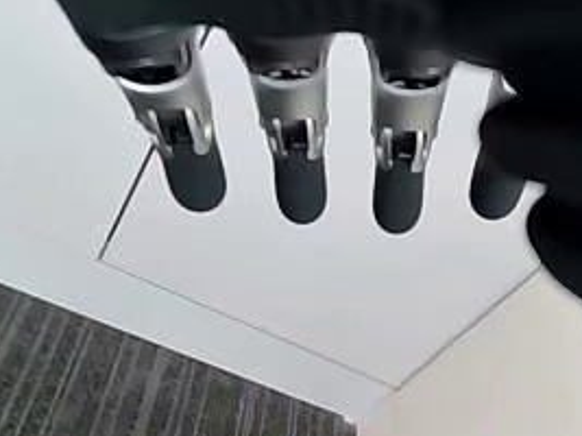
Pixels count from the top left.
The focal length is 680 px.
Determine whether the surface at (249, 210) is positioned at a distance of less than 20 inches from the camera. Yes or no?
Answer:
no
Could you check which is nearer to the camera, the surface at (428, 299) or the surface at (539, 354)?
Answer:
the surface at (539, 354)
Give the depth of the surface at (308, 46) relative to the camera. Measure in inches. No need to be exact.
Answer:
6 inches
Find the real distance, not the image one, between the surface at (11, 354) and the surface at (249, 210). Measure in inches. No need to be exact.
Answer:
11 inches
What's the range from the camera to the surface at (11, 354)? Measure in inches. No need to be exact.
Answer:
28 inches
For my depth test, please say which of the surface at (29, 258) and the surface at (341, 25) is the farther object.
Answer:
the surface at (29, 258)
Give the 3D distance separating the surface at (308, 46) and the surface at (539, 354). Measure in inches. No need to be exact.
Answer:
20 inches
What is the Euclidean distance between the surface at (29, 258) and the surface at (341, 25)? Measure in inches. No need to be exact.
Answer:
29 inches
